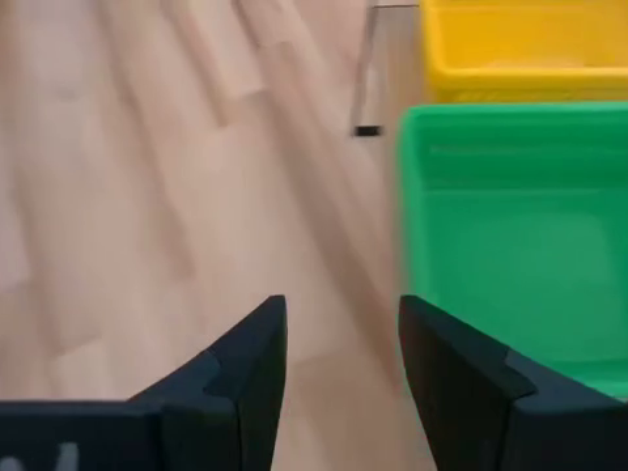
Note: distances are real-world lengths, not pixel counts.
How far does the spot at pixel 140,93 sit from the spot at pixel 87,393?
11.8 in
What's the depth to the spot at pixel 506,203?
9.4 in
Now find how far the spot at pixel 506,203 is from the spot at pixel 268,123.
10.4 in
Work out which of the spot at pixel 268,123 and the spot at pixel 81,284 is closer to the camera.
the spot at pixel 81,284
